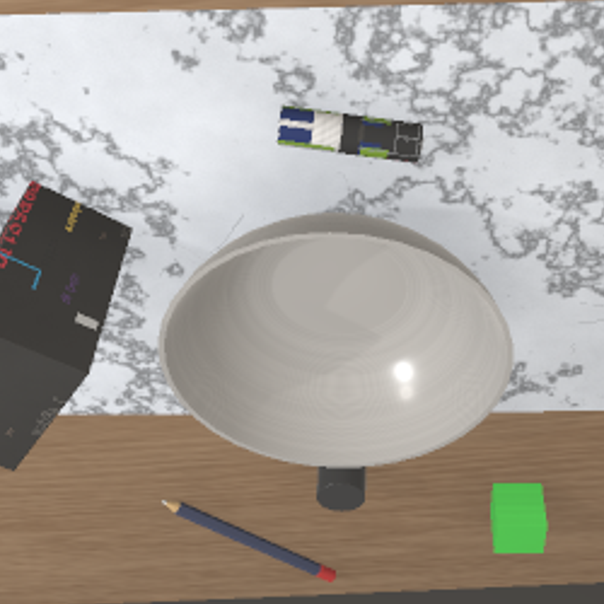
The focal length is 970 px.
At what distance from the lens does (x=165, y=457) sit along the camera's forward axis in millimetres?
645

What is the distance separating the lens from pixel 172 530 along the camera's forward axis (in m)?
0.708

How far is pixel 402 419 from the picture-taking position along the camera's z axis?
0.540 metres

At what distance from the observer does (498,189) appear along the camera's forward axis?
46.5cm

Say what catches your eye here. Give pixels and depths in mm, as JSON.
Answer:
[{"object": "bowl", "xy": [337, 341], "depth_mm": 546}, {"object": "box", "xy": [32, 320], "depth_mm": 433}, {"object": "battery", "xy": [349, 134], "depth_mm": 428}]

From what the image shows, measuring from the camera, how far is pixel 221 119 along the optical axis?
0.447 m

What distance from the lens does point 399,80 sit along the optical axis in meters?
0.424

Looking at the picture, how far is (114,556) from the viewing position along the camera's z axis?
0.738m

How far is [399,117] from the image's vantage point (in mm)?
439
